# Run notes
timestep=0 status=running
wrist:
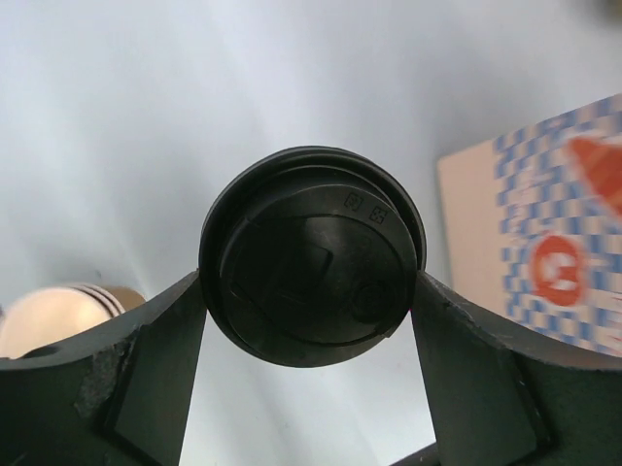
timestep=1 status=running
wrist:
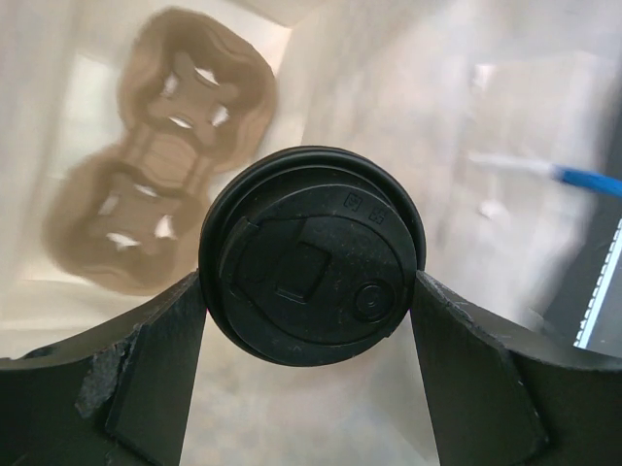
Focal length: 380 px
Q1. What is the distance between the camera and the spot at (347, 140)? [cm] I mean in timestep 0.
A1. 42.2 centimetres

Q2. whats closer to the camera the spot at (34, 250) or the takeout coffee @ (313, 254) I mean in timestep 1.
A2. the takeout coffee @ (313, 254)

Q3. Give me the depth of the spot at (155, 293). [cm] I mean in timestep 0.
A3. 40.4 centimetres

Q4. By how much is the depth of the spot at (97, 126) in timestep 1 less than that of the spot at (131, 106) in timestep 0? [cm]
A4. 12.3 centimetres

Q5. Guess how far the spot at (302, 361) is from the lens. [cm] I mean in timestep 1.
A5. 13.6 centimetres

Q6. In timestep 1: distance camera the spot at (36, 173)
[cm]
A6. 24.9 centimetres

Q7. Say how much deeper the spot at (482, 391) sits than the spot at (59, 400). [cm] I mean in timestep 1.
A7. 2.5 centimetres

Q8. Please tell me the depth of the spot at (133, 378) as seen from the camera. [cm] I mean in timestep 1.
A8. 8.6 centimetres

